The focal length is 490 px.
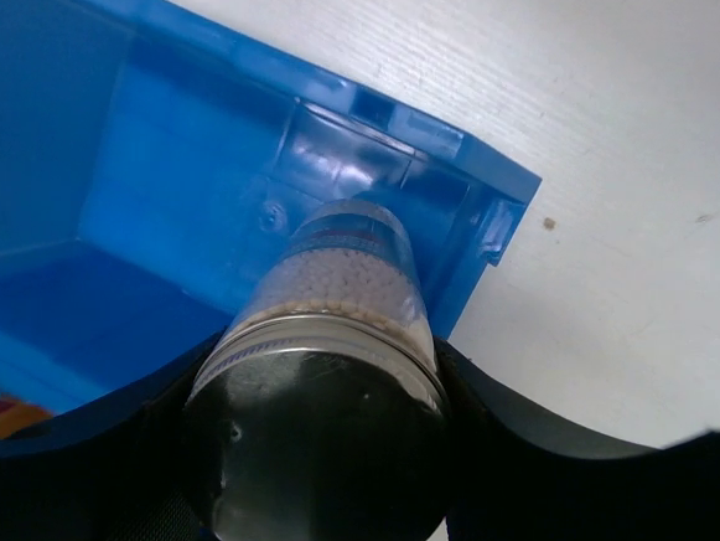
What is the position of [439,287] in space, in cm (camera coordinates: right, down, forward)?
(4.0, 0.9, 25.0)

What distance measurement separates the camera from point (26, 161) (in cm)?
23.3

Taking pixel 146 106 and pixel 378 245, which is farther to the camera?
pixel 146 106

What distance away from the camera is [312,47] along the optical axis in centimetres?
26.0

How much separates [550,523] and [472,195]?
0.209 m

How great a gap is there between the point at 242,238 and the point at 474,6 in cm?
17.4

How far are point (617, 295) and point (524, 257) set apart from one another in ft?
0.176

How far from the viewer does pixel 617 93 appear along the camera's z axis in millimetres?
245

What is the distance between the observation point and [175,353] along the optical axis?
23.4 cm

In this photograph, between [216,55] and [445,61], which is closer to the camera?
[216,55]

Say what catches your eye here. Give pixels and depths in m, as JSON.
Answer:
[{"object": "pale silver-top bottle", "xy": [336, 392], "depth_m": 0.084}]

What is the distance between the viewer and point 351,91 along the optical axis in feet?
0.504

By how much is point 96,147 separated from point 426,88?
191 millimetres

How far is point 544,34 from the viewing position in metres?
0.244

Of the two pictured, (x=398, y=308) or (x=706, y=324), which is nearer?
(x=398, y=308)

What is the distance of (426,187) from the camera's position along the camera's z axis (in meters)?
0.264

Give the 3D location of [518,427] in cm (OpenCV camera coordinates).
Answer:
(2.6, 2.5, 7.8)

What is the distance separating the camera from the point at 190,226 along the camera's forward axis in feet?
0.946
